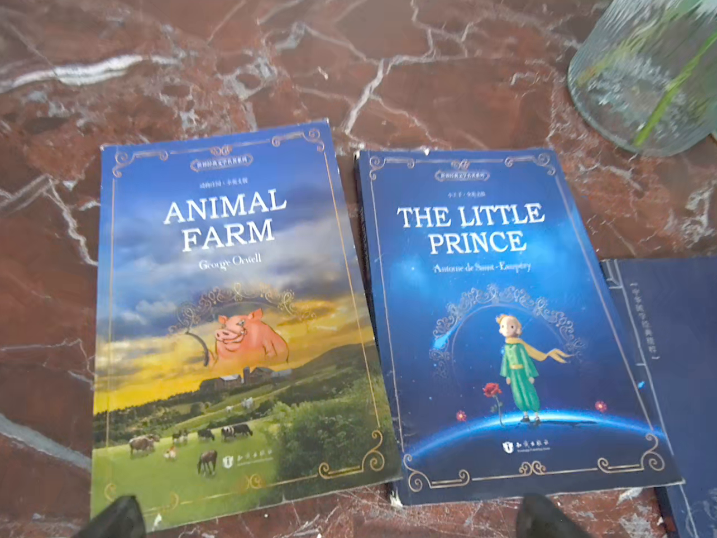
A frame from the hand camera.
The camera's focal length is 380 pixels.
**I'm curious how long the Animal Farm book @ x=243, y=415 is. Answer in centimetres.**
20.9 centimetres.

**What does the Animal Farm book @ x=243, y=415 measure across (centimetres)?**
14.7 centimetres.

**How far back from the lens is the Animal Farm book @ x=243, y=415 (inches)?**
7.6 inches.

